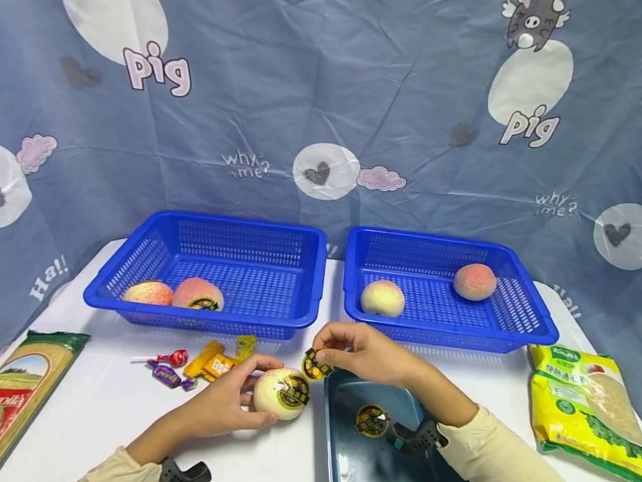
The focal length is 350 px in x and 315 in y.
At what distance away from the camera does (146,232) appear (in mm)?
649

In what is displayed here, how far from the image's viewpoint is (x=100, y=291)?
0.532 meters

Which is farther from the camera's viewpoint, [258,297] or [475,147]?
[258,297]

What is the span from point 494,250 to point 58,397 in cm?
78.9

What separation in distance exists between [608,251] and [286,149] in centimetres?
64.3

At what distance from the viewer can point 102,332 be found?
583 millimetres

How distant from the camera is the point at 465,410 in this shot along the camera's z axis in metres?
0.375

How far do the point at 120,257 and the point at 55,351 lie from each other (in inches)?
6.68

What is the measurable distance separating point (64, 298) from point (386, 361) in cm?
58.9

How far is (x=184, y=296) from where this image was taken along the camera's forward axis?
1.840 ft

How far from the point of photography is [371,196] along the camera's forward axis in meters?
0.682

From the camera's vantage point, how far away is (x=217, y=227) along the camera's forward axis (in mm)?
703

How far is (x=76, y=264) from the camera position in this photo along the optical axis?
27.36 inches

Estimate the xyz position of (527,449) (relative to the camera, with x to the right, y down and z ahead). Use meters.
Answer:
(0.221, 0.247, 0.368)

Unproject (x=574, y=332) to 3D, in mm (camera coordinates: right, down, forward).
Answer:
(508, 204, 683)

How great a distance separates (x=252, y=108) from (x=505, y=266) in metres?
0.584

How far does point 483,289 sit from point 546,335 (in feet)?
0.521

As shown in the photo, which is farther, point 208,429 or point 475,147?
point 475,147

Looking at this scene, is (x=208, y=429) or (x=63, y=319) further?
(x=63, y=319)

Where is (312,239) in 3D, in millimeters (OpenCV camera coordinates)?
(-17, -5, 709)

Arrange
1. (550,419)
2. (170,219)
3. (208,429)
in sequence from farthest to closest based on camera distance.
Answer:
(170,219) > (550,419) > (208,429)

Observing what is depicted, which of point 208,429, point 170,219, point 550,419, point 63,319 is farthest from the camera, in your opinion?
point 170,219

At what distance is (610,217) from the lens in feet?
2.104
